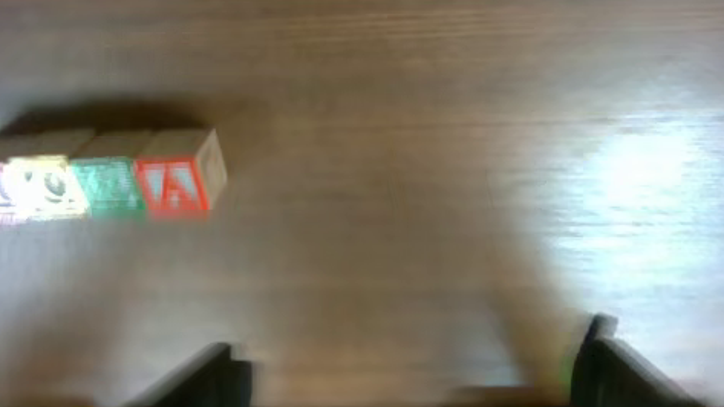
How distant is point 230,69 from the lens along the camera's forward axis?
0.23m

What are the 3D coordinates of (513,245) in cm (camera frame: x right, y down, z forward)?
(8.6, 2.4, 27.7)

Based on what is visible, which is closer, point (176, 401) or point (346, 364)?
point (176, 401)

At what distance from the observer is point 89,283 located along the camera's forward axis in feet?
1.03

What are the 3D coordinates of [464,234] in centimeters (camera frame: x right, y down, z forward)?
(5.7, 1.7, 27.5)

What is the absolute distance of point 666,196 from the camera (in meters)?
0.25

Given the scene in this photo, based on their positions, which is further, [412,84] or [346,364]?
[346,364]

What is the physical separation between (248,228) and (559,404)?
263 mm

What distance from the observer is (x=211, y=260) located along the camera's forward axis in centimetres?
29.7

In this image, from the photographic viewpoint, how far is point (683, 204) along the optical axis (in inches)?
10.04

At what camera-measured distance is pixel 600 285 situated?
0.29m

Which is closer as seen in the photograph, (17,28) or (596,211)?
(17,28)

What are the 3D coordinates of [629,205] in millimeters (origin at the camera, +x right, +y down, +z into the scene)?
(143, 1, 257)

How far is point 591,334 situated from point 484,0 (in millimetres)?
227

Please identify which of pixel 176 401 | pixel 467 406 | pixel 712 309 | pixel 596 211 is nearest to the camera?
pixel 176 401

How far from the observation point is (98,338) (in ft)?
1.13

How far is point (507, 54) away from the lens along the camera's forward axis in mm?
214

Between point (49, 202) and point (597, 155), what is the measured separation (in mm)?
265

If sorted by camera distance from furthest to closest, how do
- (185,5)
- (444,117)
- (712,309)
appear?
(712,309), (444,117), (185,5)

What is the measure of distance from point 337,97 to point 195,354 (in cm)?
22.0

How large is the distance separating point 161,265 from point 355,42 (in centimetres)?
18.0

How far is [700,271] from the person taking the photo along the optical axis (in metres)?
0.28

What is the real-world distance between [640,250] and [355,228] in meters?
0.16
